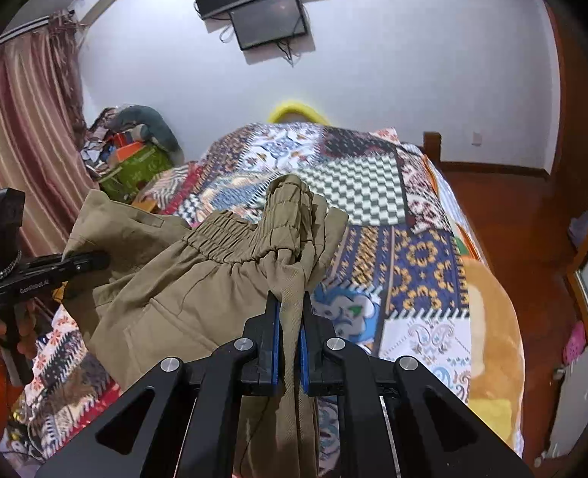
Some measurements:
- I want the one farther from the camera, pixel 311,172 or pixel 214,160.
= pixel 214,160
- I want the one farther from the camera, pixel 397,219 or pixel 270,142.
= pixel 270,142
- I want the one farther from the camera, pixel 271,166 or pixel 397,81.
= pixel 397,81
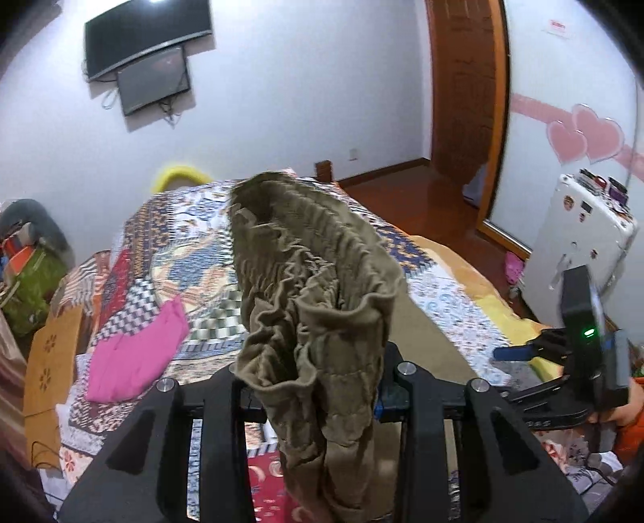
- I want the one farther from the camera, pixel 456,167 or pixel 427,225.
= pixel 456,167
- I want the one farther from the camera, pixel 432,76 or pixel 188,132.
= pixel 432,76
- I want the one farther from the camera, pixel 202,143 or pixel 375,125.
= pixel 375,125
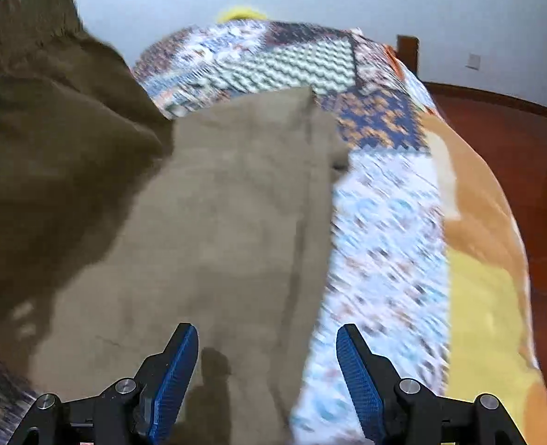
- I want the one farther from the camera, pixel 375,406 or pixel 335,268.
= pixel 335,268
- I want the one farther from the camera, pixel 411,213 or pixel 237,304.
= pixel 411,213
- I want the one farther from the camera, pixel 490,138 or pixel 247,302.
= pixel 490,138
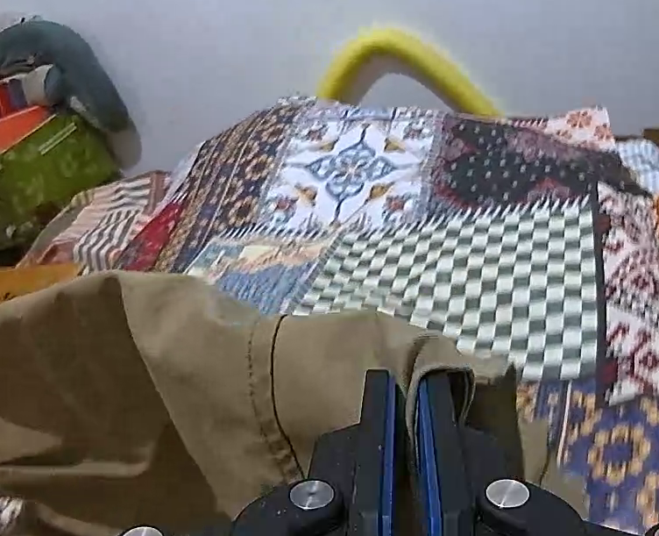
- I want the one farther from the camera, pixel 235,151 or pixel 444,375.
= pixel 235,151
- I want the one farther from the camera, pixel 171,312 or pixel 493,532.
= pixel 171,312
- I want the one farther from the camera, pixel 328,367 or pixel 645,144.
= pixel 645,144
